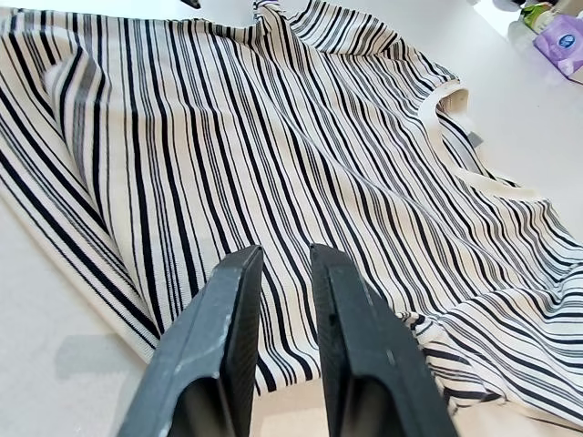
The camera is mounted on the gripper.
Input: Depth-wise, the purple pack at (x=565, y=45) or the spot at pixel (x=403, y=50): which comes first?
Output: It's the spot at pixel (x=403, y=50).
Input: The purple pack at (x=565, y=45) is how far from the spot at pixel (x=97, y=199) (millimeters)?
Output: Around 786 mm.
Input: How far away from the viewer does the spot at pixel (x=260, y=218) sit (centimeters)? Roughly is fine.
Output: Depth: 17 cm.
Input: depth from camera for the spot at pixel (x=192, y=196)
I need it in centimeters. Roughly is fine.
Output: Looks like 16 cm.
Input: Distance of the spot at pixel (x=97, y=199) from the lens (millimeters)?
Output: Maybe 142 mm.
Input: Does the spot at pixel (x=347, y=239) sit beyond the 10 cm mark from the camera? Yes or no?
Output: Yes.
